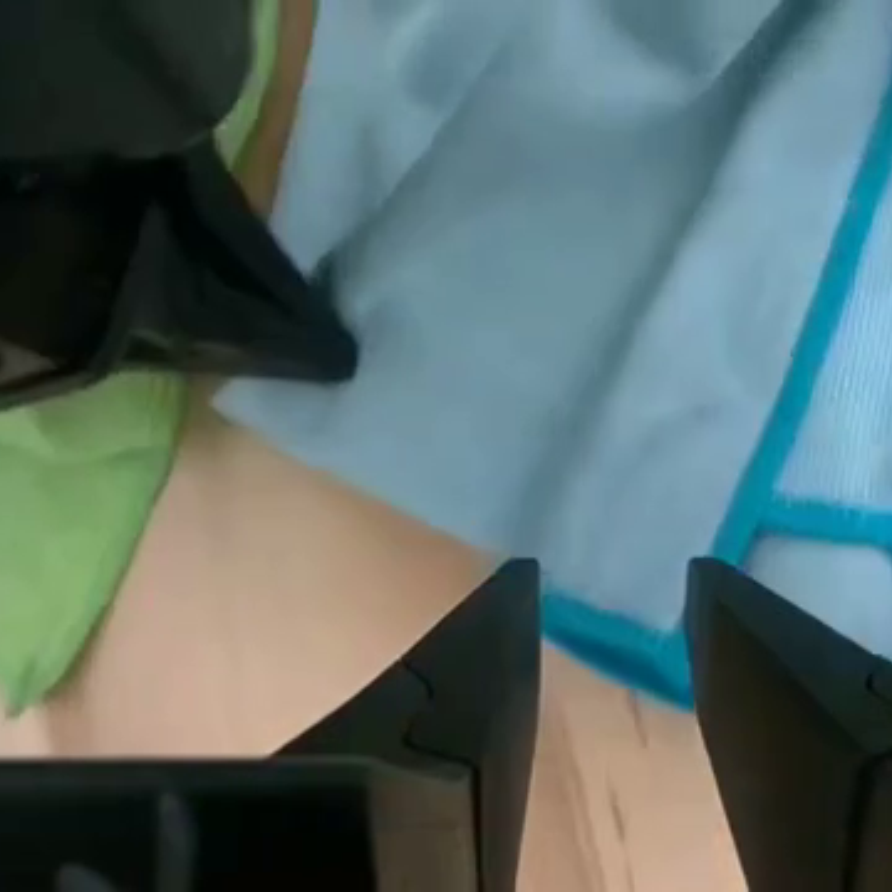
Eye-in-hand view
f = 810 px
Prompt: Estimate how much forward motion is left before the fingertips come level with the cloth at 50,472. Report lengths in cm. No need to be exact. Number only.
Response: 11

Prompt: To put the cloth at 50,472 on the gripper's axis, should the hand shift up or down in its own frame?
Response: down

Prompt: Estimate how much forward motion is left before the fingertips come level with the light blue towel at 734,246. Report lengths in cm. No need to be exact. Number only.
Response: 8

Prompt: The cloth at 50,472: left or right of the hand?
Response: left

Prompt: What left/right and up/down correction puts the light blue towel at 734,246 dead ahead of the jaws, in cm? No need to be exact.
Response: 3 to the right / 4 up

